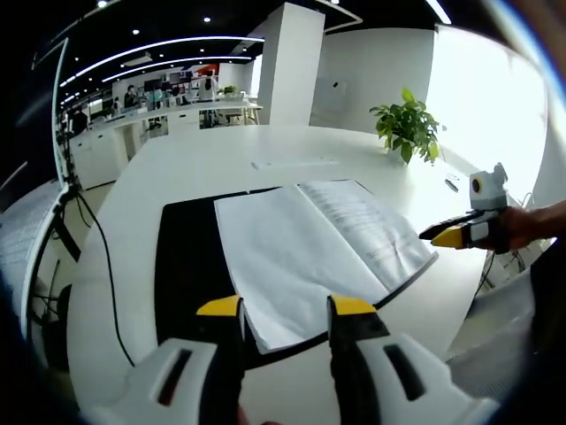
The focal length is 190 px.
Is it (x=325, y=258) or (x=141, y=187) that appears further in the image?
(x=141, y=187)

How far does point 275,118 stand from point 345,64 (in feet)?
5.539

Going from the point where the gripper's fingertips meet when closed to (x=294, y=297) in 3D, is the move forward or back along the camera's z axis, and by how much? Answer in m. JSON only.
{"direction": "forward", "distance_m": 0.095}

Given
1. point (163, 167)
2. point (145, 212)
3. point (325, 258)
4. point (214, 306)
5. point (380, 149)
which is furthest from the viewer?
point (380, 149)

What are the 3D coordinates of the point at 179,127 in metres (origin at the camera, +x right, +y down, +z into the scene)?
(-1.262, -1.026, 1.807)

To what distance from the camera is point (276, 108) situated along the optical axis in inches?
99.92

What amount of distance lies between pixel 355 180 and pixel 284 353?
478 millimetres

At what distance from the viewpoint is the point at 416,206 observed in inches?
17.31

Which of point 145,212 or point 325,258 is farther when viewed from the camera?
point 145,212

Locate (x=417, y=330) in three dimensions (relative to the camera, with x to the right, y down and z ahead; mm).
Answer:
(183, 162, 169)

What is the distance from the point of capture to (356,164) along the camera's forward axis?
24.75 inches

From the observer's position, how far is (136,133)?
2.115m

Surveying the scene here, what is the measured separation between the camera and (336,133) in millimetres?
1069

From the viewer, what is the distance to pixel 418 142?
59.9cm

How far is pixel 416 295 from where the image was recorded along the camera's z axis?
0.712 feet

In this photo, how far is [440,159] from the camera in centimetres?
131.4

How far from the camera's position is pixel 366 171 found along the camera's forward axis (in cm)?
58.6

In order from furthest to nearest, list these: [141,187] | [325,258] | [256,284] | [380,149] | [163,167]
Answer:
[380,149], [163,167], [141,187], [325,258], [256,284]

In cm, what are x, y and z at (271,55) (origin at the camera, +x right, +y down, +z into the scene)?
(-21.7, -239.1, 208.3)

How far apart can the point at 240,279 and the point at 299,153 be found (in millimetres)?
518

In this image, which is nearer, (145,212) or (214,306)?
(214,306)

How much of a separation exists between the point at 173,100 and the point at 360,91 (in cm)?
304.1

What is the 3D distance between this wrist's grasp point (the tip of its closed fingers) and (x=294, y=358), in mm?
101

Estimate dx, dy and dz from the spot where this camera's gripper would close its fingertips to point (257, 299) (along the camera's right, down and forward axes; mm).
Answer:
(-36, 45, 89)

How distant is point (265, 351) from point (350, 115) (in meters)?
3.293

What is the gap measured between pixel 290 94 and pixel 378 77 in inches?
55.98

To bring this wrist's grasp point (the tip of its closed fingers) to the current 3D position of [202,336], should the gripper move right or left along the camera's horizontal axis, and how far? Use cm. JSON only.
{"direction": "left", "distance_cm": 3.9}
